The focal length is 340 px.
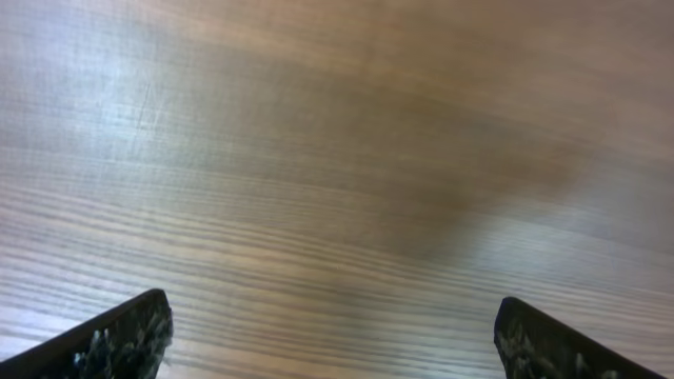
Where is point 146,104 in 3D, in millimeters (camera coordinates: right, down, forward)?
(-124, -56, 220)

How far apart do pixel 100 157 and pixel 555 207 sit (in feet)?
1.12

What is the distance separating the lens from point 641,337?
308mm

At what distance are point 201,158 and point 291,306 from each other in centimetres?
12.2

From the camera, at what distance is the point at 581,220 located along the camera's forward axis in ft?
0.94

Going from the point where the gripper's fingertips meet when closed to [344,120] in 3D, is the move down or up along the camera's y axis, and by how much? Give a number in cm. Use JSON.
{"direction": "up", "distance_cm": 8.4}

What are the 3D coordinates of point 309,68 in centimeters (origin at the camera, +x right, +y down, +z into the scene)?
(-2.0, -8.4, 23.7)

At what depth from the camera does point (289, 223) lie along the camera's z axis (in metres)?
0.24

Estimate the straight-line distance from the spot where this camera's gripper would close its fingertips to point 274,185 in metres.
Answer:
0.15

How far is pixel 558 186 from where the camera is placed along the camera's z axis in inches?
11.02

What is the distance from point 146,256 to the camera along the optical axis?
228 mm

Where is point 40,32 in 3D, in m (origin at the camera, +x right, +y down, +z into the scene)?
(-0.181, -0.097, 0.207)

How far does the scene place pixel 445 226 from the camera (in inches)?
10.41

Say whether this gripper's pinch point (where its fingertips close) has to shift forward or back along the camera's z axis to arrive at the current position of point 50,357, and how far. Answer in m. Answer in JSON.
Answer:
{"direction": "back", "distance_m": 0.037}

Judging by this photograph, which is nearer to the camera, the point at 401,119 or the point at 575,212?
the point at 401,119

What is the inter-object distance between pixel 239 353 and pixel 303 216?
10.9cm

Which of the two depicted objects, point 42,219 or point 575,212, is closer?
point 42,219

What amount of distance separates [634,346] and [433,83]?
30.2cm

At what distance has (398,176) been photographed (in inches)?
10.02

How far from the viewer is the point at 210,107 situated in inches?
8.95

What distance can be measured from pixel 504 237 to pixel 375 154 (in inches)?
5.03

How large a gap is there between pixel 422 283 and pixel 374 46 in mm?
181

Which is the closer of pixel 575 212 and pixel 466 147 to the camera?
pixel 466 147

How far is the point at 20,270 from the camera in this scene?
0.21 meters

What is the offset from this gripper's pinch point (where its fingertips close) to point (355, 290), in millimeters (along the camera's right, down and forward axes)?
(14, 41, 161)
